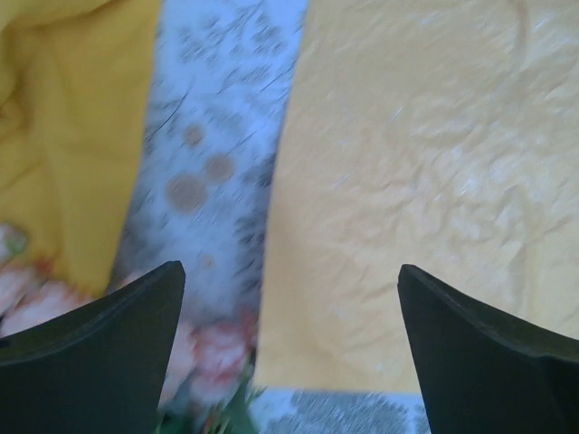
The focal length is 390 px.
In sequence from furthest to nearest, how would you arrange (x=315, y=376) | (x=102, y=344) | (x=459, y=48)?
(x=315, y=376), (x=459, y=48), (x=102, y=344)

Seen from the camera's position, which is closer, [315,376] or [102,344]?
[102,344]

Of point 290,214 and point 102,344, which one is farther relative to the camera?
point 290,214

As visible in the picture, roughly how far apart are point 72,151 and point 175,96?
9.9 cm

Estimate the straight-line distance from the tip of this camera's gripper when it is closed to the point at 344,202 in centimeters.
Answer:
21.4

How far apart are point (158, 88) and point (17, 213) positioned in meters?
0.164

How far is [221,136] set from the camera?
358 millimetres

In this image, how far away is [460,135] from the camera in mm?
344

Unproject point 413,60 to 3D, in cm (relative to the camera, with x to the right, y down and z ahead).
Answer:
(11.0, -13.8, 34.0)

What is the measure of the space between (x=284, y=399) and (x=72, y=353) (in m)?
0.336

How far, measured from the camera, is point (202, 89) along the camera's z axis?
355 millimetres

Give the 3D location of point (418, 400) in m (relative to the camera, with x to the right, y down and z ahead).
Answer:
(0.123, 0.176, 0.365)

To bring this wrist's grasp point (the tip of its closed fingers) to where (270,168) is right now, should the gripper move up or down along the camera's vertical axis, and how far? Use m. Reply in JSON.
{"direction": "up", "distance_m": 0.064}

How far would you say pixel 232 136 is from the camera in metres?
0.357

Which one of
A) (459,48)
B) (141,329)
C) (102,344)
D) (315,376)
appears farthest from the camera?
(315,376)

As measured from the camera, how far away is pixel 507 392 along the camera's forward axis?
7.2 cm

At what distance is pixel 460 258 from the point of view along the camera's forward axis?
0.353m

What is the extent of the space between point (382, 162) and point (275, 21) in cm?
15.8

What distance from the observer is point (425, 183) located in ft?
1.146

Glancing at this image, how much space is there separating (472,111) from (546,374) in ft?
1.080

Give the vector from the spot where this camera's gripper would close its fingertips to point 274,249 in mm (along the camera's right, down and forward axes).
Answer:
(-15, 10, 213)

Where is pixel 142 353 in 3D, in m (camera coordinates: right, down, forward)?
(-0.041, 0.038, 0.108)

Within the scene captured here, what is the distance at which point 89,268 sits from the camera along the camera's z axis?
1.098 ft

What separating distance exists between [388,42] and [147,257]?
0.967 feet

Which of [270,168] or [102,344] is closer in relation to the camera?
[102,344]

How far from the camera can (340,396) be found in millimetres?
369

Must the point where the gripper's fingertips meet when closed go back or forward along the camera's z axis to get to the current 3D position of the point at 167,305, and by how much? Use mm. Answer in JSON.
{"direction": "back", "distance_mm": 19}
